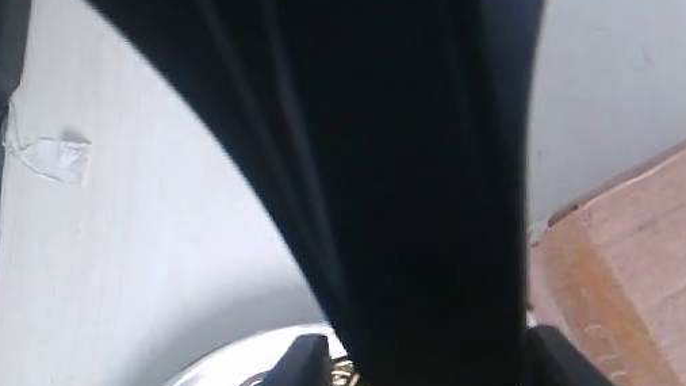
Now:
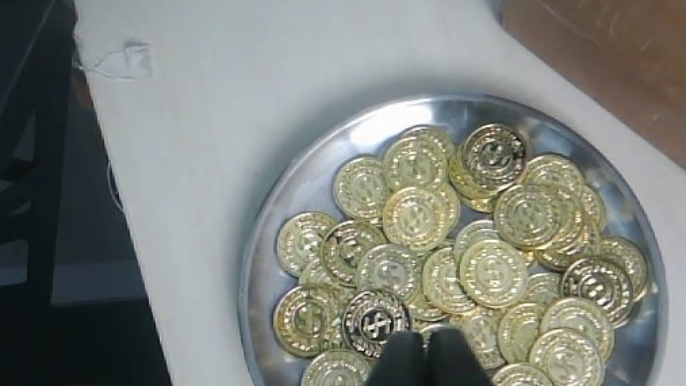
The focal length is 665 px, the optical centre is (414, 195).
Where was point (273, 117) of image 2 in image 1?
[200, 283]
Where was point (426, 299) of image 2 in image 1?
out of view
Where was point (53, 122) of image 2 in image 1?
out of view
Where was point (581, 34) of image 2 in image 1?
[579, 345]
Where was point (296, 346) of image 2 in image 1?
out of view
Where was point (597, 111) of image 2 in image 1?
out of view
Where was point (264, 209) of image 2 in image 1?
out of view
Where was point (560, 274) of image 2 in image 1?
out of view
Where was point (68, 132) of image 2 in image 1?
out of view
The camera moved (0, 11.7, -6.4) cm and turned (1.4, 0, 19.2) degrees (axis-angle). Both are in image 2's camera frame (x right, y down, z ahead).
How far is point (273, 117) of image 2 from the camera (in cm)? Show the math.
Match in image 1: (200, 283)
Lens distortion: small
Corrected for the turn = (200, 283) rotated by (-1.4, 0, -19.2) degrees = (243, 365)
Shift in y = 365 - 117 = 248 px
Pixels from centre = 365 - 195 = 170 px
Depth = (focal length · move down - pixels from centre · move ahead) / shift = (665 · 11.7 - 170 · (-6.4)) / 248 = (7780.5 - (-1088)) / 248 = 8868.5 / 248 = 35.8 cm
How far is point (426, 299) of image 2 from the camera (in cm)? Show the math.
Match in image 1: out of view, so can't triangulate
Depth ≈ 32.2 cm
